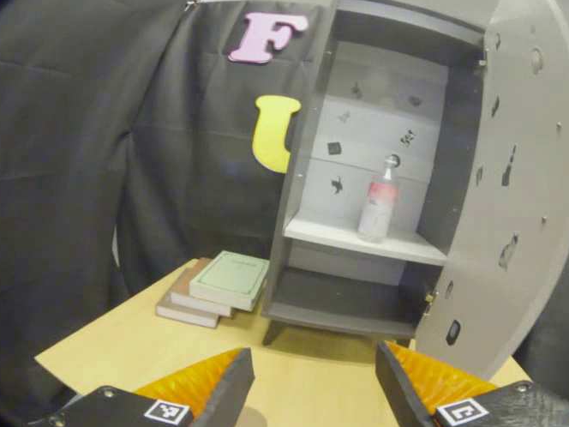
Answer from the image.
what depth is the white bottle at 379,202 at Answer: The camera is 0.545 meters from the white bottle at 379,202.
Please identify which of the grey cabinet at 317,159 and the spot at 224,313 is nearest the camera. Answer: The spot at 224,313 is nearer the lens.
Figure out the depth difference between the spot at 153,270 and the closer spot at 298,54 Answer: Something like 0.144 meters.
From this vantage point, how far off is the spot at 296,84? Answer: 0.941 meters.
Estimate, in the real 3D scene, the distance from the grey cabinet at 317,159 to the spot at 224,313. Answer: Best guess: 0.559 meters.
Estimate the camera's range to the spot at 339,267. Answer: I'd estimate 0.812 meters.
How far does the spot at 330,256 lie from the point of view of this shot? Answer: It's about 0.810 meters away.
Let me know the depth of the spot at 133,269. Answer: Depth: 1.091 meters.
